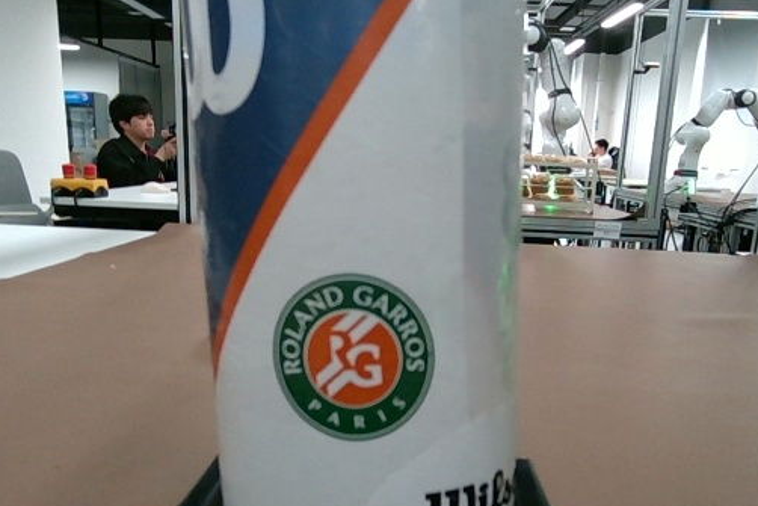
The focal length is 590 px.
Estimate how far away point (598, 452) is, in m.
0.356
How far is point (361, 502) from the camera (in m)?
0.108
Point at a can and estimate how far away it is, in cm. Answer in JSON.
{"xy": [354, 40], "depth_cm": 9.5}
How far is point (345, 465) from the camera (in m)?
0.108
